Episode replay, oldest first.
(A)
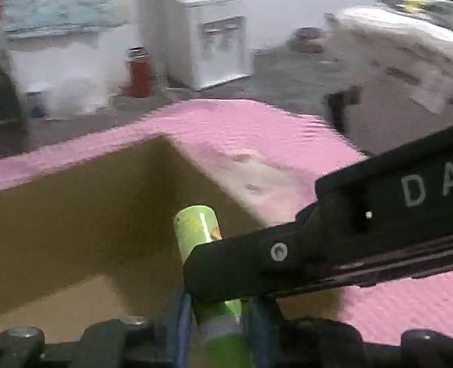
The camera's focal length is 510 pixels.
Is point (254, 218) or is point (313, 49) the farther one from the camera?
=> point (313, 49)
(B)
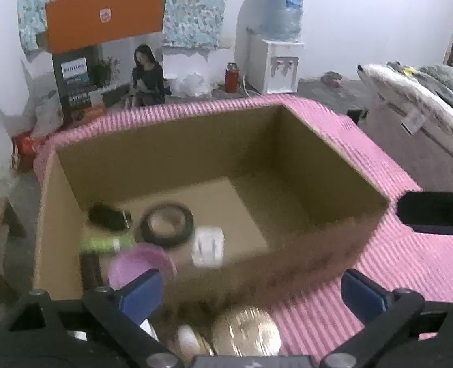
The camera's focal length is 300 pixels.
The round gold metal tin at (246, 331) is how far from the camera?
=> 9.1 in
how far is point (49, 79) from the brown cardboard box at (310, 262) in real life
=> 75.9 in
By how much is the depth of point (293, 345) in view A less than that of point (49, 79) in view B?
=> 58.4 in
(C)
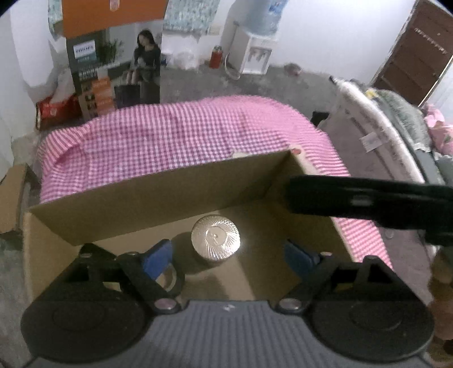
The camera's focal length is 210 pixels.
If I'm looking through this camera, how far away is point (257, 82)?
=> 59.3 in
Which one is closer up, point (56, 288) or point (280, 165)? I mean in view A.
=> point (56, 288)
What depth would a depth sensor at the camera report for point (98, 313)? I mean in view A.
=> 15.7 in
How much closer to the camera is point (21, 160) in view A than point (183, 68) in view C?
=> 32.5 in
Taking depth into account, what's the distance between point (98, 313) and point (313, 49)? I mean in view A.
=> 79.5 in
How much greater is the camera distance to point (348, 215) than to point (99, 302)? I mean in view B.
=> 9.2 in
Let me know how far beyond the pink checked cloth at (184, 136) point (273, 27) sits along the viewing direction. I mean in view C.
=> 32.9 in
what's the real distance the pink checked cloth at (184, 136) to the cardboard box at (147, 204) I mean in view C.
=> 7.4 in
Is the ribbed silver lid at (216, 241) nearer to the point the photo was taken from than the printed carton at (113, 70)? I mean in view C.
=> yes
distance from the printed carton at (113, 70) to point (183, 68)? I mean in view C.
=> 29.9 in
